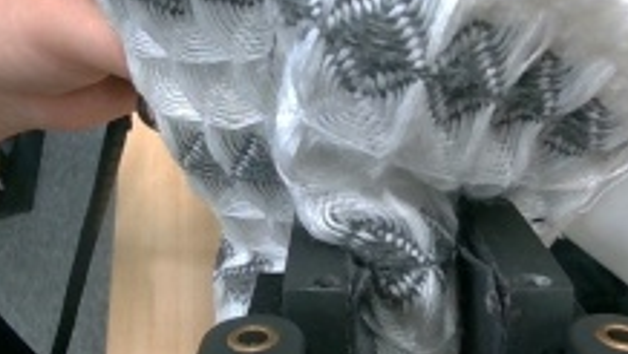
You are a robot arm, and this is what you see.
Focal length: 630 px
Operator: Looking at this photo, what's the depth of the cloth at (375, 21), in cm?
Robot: around 6.8 centimetres
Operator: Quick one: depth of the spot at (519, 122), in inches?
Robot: around 3.1 inches
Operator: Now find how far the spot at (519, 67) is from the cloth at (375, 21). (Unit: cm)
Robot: around 1.8 centimetres
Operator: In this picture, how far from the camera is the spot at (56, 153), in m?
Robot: around 1.431 metres
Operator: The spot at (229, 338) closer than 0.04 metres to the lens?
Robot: no
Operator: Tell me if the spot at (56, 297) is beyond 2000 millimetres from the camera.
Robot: no
